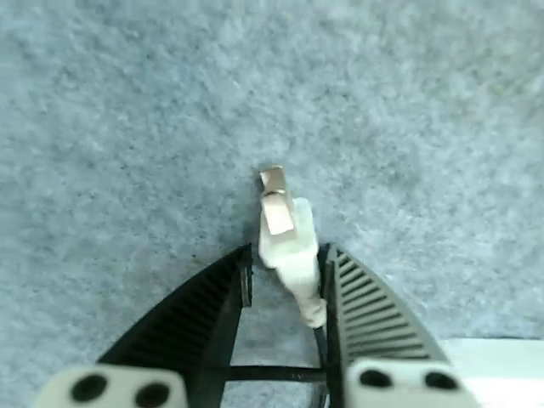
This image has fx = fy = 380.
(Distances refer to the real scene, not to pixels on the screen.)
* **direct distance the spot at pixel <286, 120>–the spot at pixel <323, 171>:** 2 centimetres
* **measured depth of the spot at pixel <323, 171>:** 12 centimetres
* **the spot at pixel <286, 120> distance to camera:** 12 centimetres
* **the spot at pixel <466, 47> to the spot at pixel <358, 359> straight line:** 8 centimetres
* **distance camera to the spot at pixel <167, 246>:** 14 centimetres
